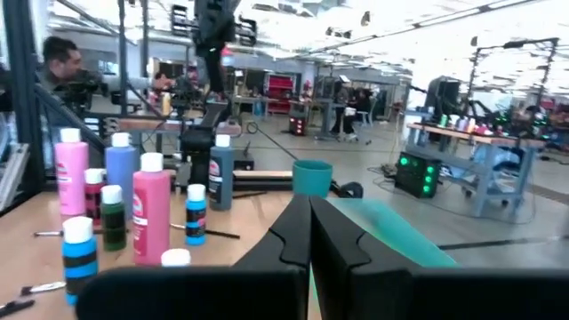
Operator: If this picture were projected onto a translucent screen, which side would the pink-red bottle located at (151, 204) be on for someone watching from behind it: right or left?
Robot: right
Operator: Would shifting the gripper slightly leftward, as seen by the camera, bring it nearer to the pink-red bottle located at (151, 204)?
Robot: yes
